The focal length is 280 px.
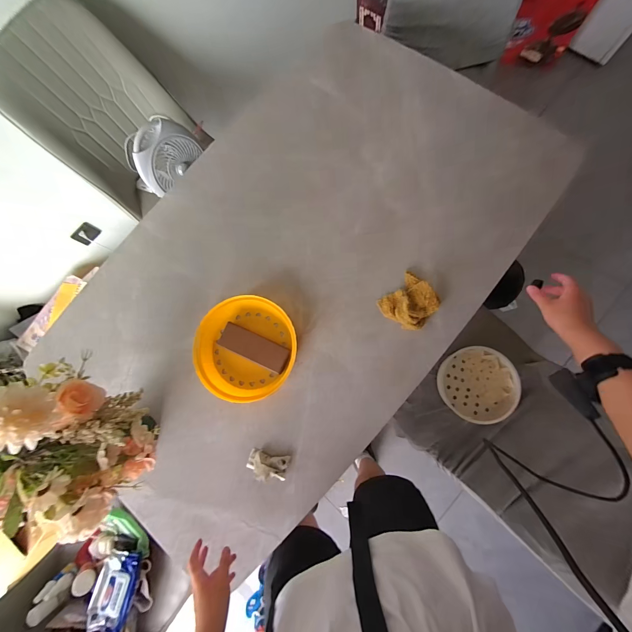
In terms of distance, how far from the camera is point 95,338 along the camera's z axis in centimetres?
66.9

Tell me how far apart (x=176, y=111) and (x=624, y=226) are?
6.093ft

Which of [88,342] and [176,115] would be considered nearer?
[88,342]

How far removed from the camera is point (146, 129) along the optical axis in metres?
0.803

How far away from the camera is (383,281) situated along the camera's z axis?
2.101 ft

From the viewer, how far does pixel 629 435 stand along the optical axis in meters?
0.325

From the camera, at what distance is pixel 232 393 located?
594mm

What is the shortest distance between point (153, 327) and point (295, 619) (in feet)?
1.988

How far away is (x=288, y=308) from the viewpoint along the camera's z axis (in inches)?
25.37

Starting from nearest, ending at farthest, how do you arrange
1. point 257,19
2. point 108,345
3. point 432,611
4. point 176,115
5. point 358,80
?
point 432,611
point 108,345
point 358,80
point 176,115
point 257,19

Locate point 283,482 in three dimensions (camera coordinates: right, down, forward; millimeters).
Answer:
(-67, 348, 584)

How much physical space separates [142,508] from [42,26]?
1.199 metres

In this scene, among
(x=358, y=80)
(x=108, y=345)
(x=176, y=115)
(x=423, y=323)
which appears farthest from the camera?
(x=176, y=115)

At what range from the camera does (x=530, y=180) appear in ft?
2.274

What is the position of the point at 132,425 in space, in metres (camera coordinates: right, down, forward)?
(-0.244, 0.145, 0.372)

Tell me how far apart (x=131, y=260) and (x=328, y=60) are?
75.4cm

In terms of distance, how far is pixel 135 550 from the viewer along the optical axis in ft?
2.569

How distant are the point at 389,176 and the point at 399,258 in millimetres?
202

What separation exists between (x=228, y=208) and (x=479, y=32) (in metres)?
1.039

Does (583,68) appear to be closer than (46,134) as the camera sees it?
No

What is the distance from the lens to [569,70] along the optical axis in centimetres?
132.8

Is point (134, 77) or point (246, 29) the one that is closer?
point (134, 77)

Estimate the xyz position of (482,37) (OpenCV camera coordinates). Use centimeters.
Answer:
(55.2, -92.6, 93.1)
